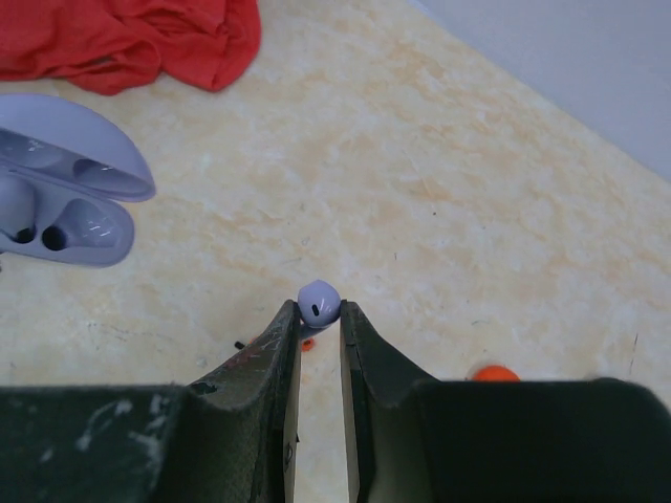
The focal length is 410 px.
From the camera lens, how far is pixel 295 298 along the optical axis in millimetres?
377

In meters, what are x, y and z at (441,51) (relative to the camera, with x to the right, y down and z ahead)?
(0.145, -0.277, 0.556)

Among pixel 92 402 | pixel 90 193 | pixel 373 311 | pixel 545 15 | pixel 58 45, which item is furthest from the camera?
pixel 545 15

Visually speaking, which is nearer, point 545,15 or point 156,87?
point 156,87

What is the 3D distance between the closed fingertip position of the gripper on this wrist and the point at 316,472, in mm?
230

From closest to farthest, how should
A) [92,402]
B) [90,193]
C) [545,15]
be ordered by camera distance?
[92,402], [90,193], [545,15]

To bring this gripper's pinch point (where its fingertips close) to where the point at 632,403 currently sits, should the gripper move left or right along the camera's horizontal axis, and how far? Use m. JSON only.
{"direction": "right", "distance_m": 0.028}

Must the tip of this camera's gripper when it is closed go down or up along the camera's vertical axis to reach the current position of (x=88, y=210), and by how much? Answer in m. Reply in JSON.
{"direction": "up", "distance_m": 0.033}

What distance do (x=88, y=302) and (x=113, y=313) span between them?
0.024m

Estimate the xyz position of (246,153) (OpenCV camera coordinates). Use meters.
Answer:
(-0.093, -0.107, 0.433)

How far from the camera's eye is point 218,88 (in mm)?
456

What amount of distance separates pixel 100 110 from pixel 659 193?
66.9cm

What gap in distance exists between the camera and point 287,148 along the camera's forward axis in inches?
17.53

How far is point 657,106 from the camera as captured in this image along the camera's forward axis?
0.481m

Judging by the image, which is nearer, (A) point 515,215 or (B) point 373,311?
(B) point 373,311

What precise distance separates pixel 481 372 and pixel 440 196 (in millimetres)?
191

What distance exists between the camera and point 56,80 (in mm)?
429

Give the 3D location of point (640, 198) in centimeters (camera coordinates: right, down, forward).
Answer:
(38.1, -7.0, 50.7)

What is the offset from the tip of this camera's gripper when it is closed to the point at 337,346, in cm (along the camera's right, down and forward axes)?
(0.5, 6.1, 21.6)

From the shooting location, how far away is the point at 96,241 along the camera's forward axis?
4.70 inches

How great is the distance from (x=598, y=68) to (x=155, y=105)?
20.53 inches

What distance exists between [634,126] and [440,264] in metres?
0.334

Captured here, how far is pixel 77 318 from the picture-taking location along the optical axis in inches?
13.30

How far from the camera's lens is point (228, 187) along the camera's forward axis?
1.355 ft

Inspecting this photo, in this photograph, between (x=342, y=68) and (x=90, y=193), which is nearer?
(x=90, y=193)

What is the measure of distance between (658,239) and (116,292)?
1.940 ft

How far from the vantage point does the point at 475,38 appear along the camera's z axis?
0.566 meters
